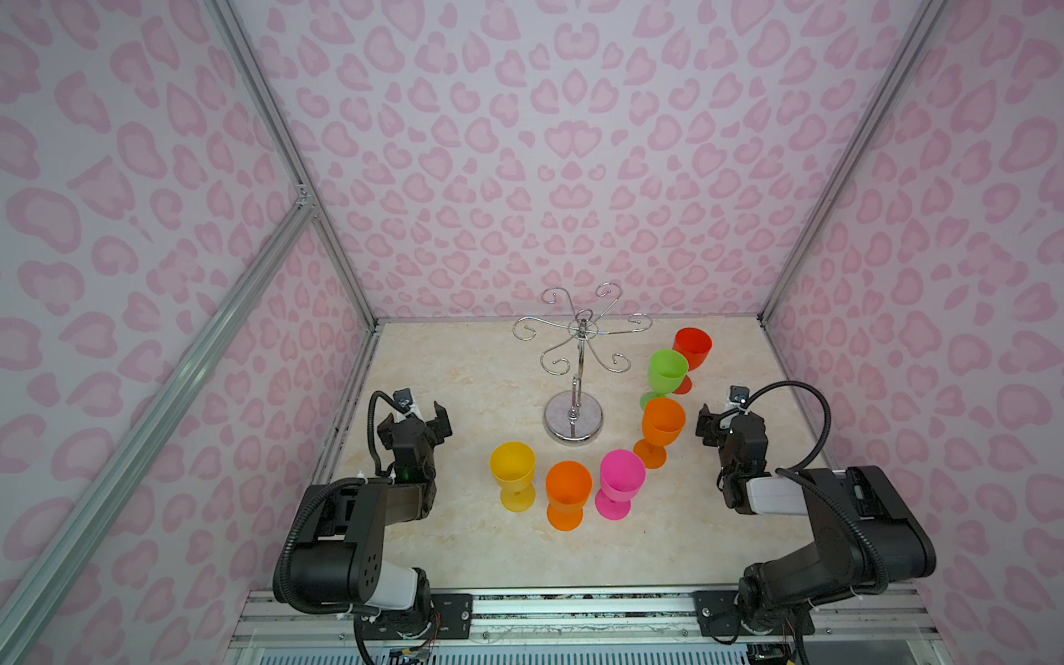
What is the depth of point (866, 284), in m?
0.895
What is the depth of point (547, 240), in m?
1.066
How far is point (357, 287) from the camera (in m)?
1.153
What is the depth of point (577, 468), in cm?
75.9
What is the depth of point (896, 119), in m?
0.801
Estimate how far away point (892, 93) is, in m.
0.782
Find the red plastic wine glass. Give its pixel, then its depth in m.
(695, 343), 0.957 m
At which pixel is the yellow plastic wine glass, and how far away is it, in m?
(513, 465), 0.826 m
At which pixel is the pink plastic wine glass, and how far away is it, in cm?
(622, 476), 78.5 cm
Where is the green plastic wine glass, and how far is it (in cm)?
(669, 369), 96.8 cm
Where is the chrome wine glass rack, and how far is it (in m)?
(574, 417), 0.998 m
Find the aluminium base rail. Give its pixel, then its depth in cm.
(617, 620), 75.2 cm
